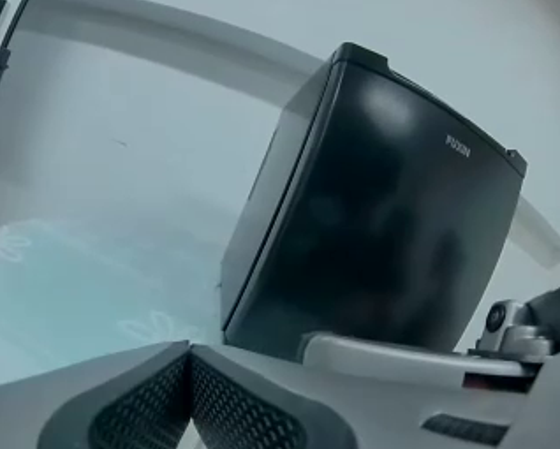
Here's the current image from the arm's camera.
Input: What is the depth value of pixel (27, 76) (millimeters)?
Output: 650
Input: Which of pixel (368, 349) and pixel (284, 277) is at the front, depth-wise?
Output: pixel (368, 349)
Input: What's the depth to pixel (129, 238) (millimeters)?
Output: 613
